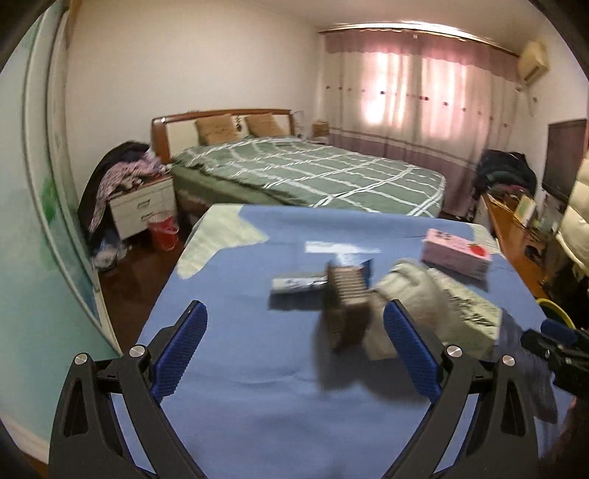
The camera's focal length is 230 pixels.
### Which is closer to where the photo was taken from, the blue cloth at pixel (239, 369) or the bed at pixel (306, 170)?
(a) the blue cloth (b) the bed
(a) the blue cloth

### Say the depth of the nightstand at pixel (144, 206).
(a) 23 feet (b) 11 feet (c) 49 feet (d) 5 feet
(d) 5 feet

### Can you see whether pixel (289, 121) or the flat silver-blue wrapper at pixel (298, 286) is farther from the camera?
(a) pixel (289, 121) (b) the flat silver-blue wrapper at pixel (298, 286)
(a) pixel (289, 121)

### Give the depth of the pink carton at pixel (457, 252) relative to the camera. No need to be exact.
1 foot

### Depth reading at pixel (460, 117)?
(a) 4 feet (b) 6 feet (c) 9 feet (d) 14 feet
(b) 6 feet

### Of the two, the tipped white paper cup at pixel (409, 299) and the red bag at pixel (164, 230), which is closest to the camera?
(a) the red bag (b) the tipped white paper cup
(b) the tipped white paper cup

